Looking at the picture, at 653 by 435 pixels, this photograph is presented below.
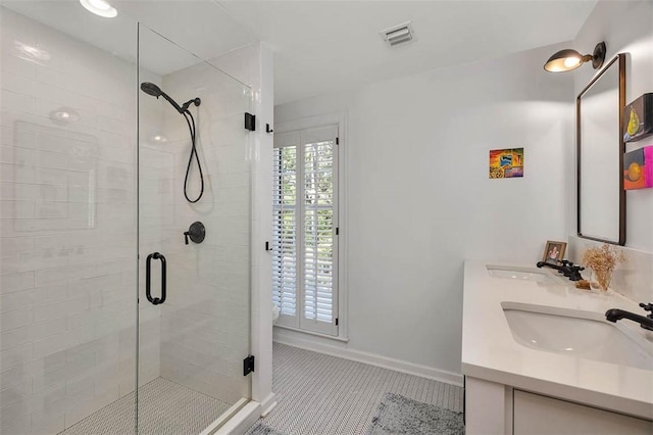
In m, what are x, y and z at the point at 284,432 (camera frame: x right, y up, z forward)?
(-0.26, -1.30, 1.72)

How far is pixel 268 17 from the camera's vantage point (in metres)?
1.68

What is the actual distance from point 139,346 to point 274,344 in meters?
1.27

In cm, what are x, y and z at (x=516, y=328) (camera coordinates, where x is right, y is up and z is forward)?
(78, -46, 117)

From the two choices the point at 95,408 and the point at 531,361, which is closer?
the point at 531,361

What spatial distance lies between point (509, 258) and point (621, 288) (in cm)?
81

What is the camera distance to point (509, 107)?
2.09 metres

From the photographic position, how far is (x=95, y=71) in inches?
76.7

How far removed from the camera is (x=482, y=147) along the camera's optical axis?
2.17m

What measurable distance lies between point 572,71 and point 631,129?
3.38 ft

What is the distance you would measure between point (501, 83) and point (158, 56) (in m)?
2.39

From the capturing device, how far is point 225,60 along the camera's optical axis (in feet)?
6.63

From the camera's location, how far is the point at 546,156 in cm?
199

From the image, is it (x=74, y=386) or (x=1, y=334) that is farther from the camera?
(x=74, y=386)

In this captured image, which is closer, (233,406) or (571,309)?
(571,309)

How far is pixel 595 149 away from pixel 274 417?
8.24 feet

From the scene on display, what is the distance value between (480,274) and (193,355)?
1.99 meters

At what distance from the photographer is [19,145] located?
1582 millimetres

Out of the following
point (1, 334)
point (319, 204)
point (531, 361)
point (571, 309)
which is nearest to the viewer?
point (531, 361)

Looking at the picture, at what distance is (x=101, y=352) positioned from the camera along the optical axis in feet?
6.42

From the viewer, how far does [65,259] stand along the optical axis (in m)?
1.80

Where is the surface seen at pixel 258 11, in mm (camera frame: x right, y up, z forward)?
(-388, 1177, 1630)

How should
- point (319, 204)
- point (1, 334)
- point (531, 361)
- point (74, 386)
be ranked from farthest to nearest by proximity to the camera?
point (319, 204) → point (74, 386) → point (1, 334) → point (531, 361)
